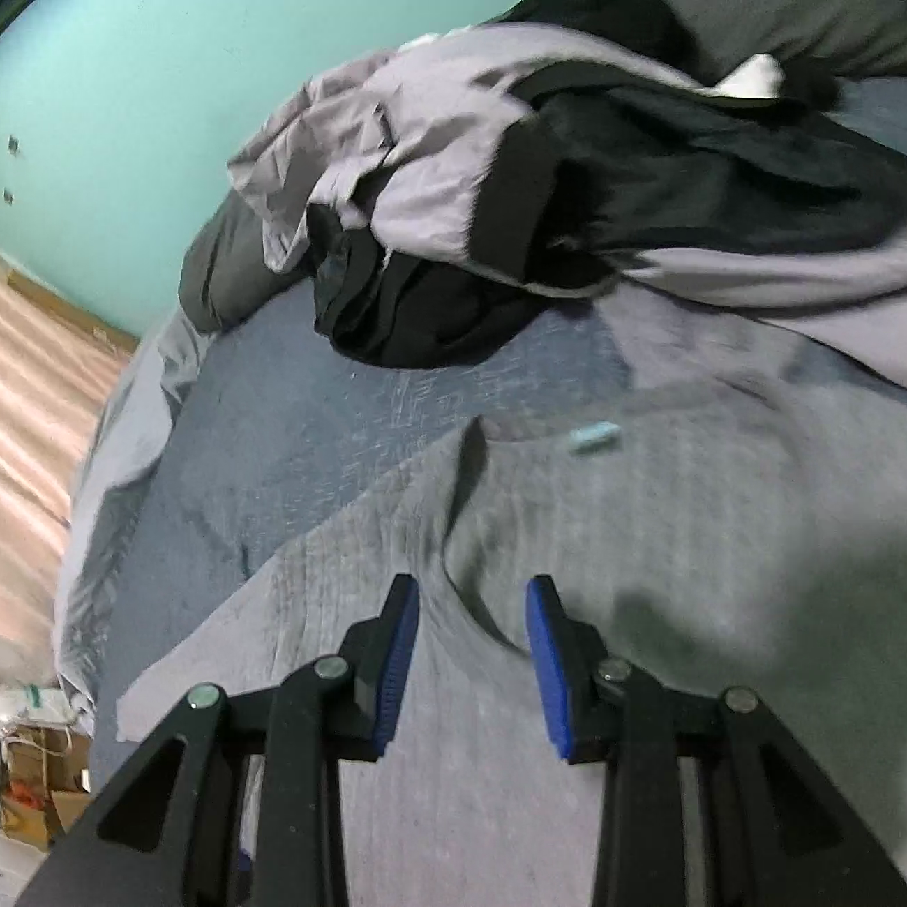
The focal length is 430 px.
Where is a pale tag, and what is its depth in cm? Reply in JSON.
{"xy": [592, 439], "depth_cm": 18.9}
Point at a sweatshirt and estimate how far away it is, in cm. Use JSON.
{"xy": [683, 558], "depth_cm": 14.3}
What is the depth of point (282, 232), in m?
0.45
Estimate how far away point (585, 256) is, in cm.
20.6
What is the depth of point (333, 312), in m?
0.31
